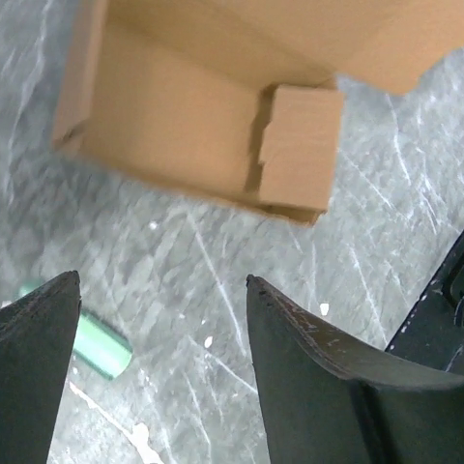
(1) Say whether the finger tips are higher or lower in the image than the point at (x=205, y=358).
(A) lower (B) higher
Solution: (B) higher
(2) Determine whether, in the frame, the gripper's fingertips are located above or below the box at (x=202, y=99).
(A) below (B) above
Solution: (A) below
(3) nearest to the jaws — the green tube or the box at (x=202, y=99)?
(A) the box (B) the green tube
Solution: (B) the green tube
